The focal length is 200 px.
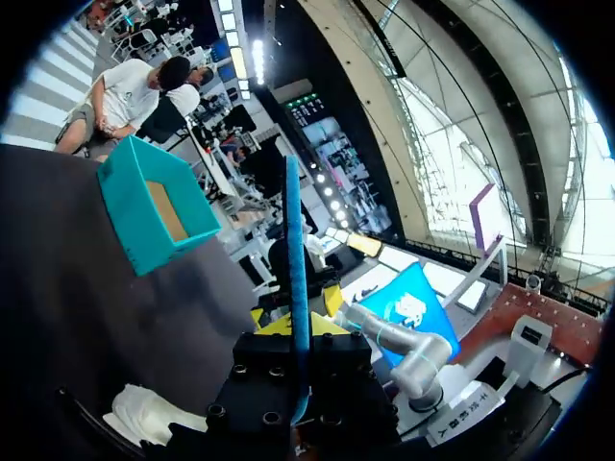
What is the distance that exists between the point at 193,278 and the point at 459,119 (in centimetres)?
592.9

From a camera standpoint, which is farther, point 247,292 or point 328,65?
point 328,65

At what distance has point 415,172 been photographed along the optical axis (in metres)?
5.36

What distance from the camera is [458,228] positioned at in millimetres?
4334

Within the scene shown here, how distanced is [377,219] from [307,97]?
4846mm

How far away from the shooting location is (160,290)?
39.2cm

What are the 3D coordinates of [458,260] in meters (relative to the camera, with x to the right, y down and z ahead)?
(3.732, 0.619, 3.905)

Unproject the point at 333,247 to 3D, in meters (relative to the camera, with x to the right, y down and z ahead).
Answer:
(0.925, 0.391, 6.610)

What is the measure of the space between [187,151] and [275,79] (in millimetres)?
4472

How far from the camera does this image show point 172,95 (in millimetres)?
1172

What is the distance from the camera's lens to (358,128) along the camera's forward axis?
554.8 cm

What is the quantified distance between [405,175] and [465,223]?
2298 mm

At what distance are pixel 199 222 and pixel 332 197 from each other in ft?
19.91

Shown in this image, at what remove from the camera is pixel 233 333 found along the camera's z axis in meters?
0.59

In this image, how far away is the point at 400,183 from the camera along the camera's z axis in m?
5.46

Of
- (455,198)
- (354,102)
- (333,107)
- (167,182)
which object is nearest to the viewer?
(167,182)

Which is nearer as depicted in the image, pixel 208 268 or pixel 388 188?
pixel 208 268

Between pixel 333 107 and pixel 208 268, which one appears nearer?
pixel 208 268

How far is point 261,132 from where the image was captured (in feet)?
19.21

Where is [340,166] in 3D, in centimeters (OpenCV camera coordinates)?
(115.0, -225.7, 635.4)

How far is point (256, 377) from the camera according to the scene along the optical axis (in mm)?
64

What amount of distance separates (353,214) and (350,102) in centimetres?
364.7

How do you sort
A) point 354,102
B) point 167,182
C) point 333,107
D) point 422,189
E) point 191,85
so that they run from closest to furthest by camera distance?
point 167,182, point 191,85, point 354,102, point 422,189, point 333,107
